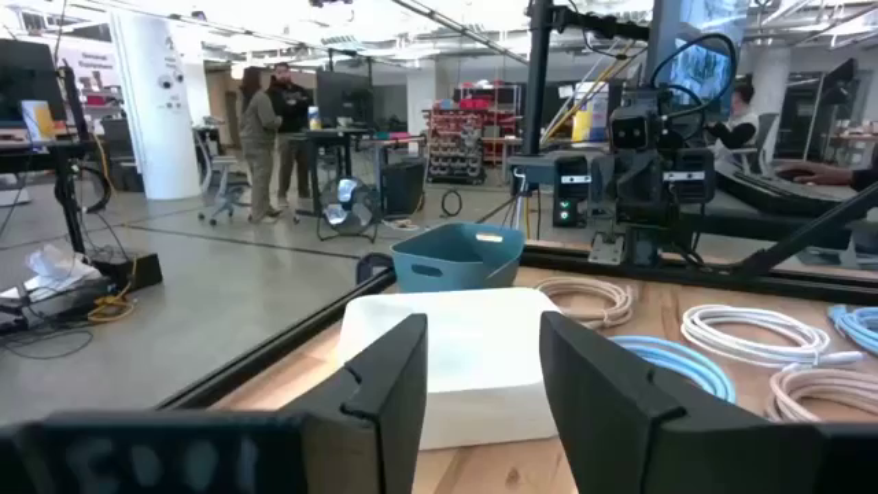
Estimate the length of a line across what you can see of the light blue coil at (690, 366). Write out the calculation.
Actual span ≈ 10.5 cm
Endpoints: (632, 336), (734, 388)
Apparent span = sqrt((734 - 632)^2 + (388 - 336)^2) = 114 px
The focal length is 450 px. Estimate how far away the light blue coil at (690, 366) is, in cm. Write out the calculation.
Distance from the camera = focal length * actual span / apparent span = 450 * 10.5 / 114 = 41.4 cm
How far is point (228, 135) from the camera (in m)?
5.920
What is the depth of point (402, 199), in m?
4.700
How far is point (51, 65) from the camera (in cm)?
246.3
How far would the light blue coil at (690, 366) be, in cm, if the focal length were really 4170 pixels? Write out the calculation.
Distance from the camera = focal length * actual span / apparent span = 4170 * 10.5 / 114 = 384.1 cm
